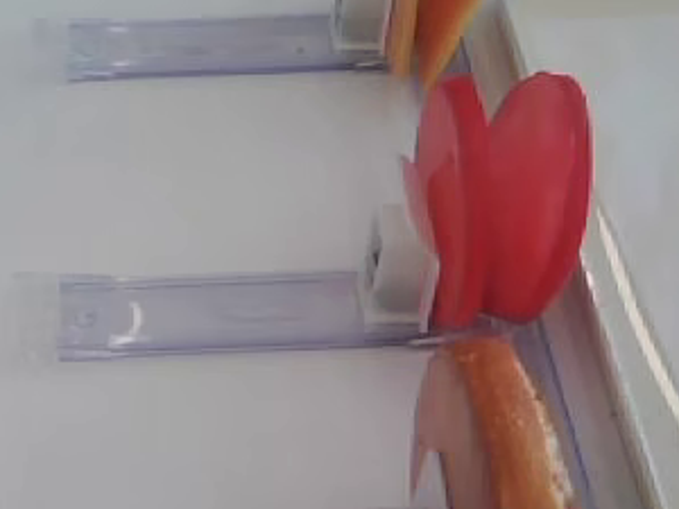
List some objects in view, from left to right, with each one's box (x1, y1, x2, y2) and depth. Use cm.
1. red toy tomato slice: [416, 77, 489, 330], 33.2 cm
2. red toy tomato slice: [484, 72, 593, 321], 33.9 cm

